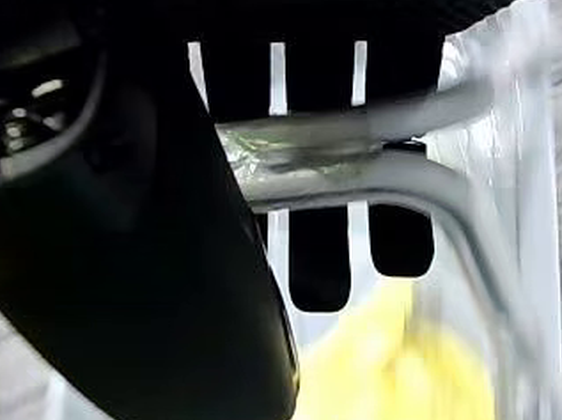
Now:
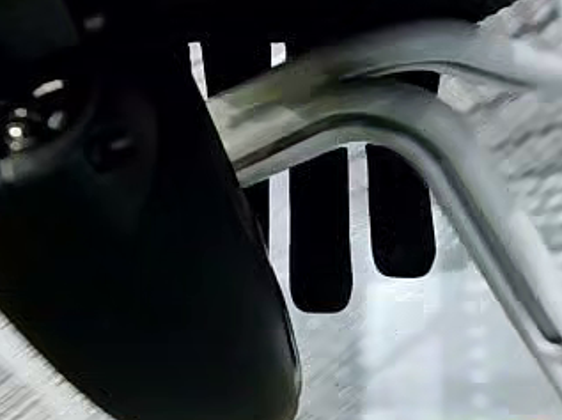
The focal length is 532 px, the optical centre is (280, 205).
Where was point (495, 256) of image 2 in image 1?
moved
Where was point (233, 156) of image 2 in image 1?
moved
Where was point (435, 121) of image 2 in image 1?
moved
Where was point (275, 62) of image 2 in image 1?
moved
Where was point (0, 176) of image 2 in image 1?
on the gripper
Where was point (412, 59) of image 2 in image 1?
moved
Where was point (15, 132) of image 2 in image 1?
on the gripper
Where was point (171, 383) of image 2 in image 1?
on the gripper
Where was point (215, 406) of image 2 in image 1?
on the gripper
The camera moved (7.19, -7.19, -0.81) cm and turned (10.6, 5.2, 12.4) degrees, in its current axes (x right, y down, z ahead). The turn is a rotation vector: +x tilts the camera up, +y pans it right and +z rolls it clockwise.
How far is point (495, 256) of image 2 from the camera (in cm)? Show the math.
Same point in image 1: it moved, so can't triangulate
Depth ≈ 11.5 cm
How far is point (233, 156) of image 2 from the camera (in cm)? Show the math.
Same point in image 1: it moved, so can't triangulate
Depth ≈ 9.3 cm
